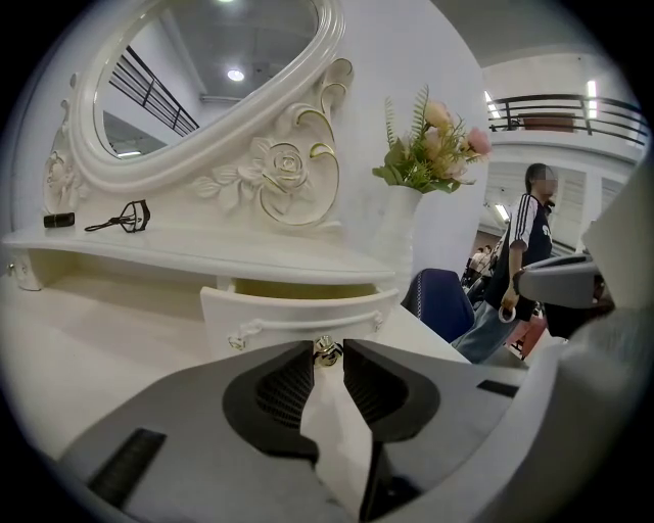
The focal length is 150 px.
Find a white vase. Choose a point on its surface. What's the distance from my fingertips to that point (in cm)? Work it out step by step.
Where the fingertips would meet: at (338, 331), depth ≈ 11.0 cm
White vase: at (391, 245), depth ≈ 21.7 cm
Ahead = object depth - fingertip depth = 21.7 - 11.0 = 10.7 cm
Right of the fingertips ≈ 8.6 cm
Down from the fingertips ≈ -7.6 cm
Distance = √(ahead² + right² + down²) = √(10.7² + 8.6² + (-7.6)²) = 15.7 cm
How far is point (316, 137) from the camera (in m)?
0.19
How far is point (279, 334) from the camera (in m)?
0.10
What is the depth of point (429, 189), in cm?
18.5
